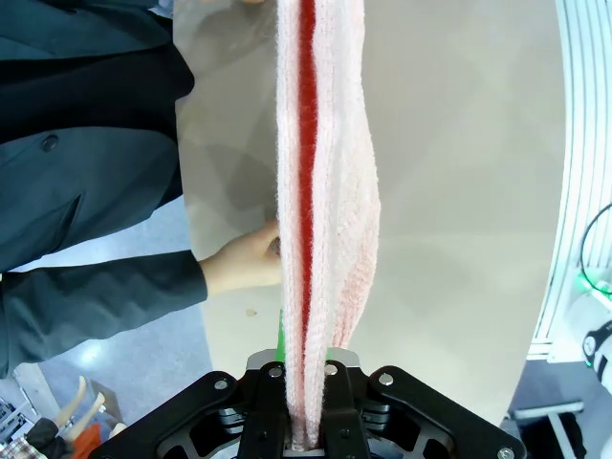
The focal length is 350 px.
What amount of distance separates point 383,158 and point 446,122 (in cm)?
10.1

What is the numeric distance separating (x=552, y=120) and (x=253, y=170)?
0.451 metres

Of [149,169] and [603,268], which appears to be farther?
[603,268]

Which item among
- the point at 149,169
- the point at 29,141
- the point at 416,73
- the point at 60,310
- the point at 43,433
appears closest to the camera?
the point at 29,141

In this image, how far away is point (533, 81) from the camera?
37.9cm

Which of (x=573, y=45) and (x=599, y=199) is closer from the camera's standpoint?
(x=573, y=45)

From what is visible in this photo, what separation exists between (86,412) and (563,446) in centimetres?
335.0

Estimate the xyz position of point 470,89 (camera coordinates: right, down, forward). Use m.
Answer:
(0.226, -0.197, 0.406)

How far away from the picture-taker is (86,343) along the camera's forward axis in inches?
81.00

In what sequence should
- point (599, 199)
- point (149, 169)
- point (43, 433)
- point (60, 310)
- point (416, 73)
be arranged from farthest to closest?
point (43, 433) > point (599, 199) > point (149, 169) > point (416, 73) > point (60, 310)

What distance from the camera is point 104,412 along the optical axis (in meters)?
2.300

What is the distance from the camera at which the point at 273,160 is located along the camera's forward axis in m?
0.499

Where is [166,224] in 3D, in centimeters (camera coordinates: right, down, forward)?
(-66.9, -5.0, 159.1)

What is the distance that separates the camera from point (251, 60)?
459 millimetres

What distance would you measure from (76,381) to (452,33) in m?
3.189

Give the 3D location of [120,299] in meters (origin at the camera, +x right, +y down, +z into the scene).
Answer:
(-0.218, 0.077, 0.364)

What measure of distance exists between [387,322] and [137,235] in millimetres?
1507

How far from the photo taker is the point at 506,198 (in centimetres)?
43.9

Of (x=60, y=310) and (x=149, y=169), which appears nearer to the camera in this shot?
(x=60, y=310)

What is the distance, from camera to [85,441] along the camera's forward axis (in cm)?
195.7

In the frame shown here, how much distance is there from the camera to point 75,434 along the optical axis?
72.60 inches

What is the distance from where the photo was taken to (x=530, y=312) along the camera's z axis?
0.477 m

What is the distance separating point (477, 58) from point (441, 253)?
28.7cm
